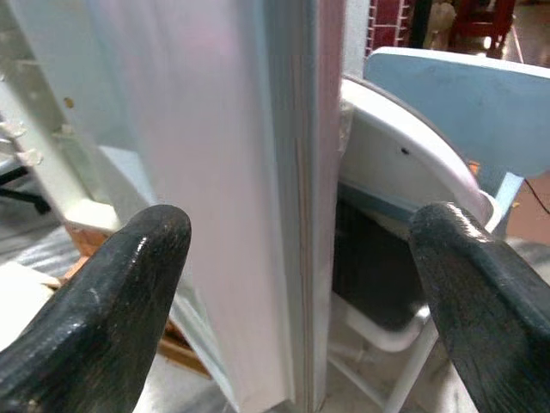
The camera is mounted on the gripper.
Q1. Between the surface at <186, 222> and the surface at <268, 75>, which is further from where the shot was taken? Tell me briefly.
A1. The surface at <268, 75> is deeper.

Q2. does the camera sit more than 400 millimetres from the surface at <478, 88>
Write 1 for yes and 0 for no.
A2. 1

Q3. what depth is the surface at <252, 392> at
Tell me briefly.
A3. The surface at <252, 392> sits about 424 millimetres away.

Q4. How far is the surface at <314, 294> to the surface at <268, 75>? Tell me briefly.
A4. About 186 millimetres.

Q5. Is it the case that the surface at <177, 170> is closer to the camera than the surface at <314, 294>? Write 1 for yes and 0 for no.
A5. 1

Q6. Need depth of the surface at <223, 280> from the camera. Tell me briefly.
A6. Somewhere near 276 millimetres.

